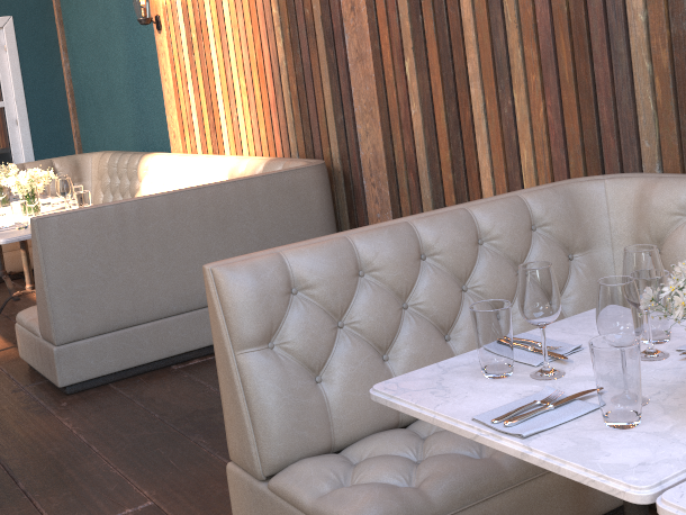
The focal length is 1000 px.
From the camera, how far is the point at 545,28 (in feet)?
13.0

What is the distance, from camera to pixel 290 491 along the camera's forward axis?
8.99 ft

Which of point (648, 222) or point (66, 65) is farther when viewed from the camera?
point (66, 65)

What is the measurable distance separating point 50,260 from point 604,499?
9.28 feet

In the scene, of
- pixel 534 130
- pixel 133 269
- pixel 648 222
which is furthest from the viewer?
pixel 133 269

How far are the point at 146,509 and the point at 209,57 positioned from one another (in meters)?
3.98

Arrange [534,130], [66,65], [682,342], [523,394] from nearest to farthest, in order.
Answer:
[523,394], [682,342], [534,130], [66,65]

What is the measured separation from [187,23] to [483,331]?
208 inches

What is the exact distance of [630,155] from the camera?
3.74m

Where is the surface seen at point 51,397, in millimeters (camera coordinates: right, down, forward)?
(-1373, 651, 4796)

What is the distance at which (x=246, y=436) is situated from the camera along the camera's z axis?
2911 millimetres

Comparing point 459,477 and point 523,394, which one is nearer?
point 523,394

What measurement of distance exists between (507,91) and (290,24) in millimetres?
1895

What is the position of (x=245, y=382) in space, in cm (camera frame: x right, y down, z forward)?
(-28, 35, 288)

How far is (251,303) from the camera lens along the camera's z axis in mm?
2878

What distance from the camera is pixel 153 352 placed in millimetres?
4959

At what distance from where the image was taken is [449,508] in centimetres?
260

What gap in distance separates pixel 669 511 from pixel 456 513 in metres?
1.09

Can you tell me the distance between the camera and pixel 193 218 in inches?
197

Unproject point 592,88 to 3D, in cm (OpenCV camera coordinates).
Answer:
(97, -66, 382)

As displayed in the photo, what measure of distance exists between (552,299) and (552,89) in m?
2.07

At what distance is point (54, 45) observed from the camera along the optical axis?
9679mm
